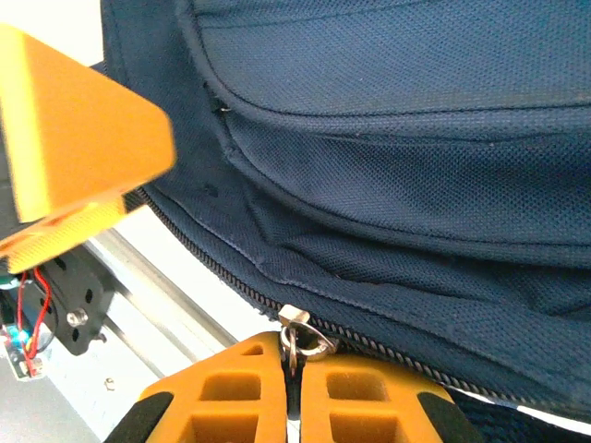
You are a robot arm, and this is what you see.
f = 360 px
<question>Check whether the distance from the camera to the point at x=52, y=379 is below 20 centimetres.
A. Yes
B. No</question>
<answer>B. No</answer>
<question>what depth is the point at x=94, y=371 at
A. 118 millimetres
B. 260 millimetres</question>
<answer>B. 260 millimetres</answer>
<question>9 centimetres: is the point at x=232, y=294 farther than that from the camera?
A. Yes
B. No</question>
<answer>A. Yes</answer>
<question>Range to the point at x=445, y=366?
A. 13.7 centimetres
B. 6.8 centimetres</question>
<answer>B. 6.8 centimetres</answer>
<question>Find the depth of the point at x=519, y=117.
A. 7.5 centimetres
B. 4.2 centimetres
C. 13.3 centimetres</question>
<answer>A. 7.5 centimetres</answer>
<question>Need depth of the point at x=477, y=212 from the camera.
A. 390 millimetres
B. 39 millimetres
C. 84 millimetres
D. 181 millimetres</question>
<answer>C. 84 millimetres</answer>
